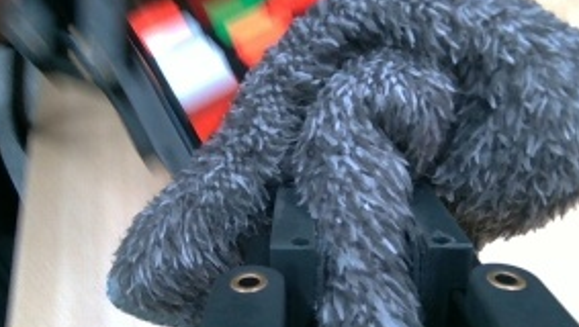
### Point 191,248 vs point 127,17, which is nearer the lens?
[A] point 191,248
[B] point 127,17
A

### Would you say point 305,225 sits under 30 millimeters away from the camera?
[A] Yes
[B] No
B

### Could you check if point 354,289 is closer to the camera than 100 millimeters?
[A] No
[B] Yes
B

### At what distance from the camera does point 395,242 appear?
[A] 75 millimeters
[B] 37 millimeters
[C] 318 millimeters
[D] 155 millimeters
A

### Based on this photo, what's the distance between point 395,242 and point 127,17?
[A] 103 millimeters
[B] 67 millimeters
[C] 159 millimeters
A

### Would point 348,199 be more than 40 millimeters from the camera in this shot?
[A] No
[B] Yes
B

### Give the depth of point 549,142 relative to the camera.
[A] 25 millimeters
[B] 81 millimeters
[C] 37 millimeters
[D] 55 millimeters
B

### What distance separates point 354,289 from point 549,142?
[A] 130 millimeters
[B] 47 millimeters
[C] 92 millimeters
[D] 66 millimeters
B

